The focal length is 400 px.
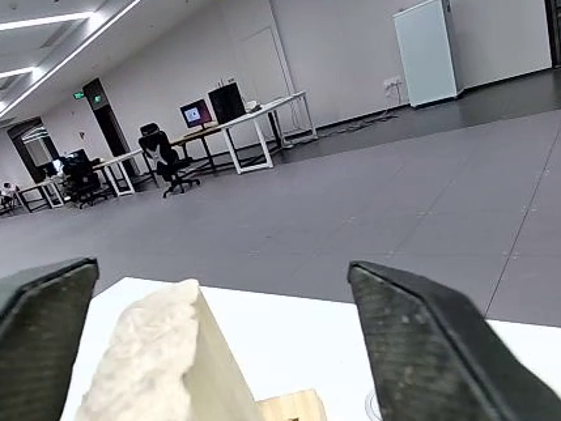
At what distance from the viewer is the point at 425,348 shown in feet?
0.232

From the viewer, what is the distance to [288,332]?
483 mm

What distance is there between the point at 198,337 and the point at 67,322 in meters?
0.029

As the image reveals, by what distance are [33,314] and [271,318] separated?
47.1cm

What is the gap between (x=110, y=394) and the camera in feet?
0.240

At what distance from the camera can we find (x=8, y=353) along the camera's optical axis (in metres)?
0.060

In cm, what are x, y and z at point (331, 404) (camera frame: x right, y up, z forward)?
(4.7, -17.9, 36.4)

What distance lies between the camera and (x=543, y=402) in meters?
0.057

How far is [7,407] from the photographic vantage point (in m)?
0.058

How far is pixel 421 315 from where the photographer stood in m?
0.072

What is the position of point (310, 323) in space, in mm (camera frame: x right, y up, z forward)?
(37, -140, 488)

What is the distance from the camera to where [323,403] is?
0.368m

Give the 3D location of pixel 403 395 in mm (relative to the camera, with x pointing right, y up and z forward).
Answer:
(23, -35, 77)

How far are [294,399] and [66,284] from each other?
34.2 centimetres

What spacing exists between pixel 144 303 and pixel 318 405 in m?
0.305

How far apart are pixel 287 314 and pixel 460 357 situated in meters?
0.473

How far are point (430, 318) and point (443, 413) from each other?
0.049 feet

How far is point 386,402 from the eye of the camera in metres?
0.083
